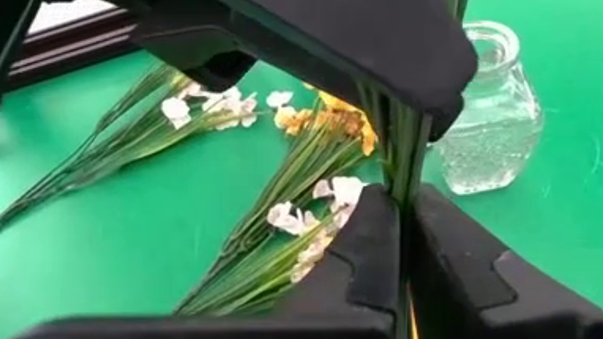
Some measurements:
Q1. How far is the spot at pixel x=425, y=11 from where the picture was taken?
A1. 7.6 cm

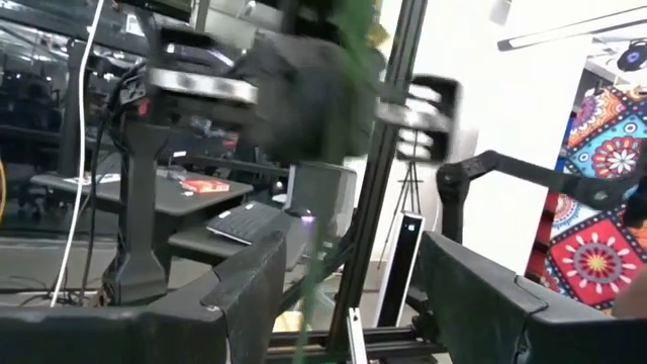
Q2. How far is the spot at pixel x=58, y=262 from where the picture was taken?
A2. 230.5 cm

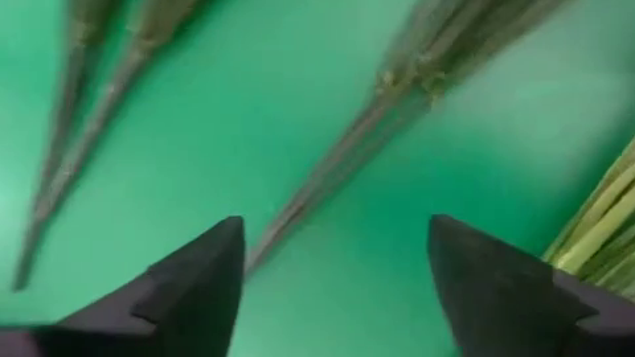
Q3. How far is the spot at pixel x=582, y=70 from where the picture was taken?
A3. 14.4 cm

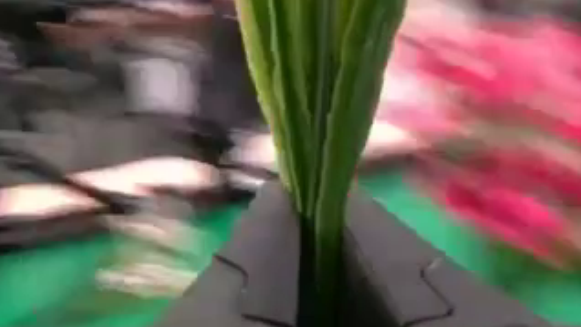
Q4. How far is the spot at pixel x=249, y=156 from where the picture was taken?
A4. 86.3 cm

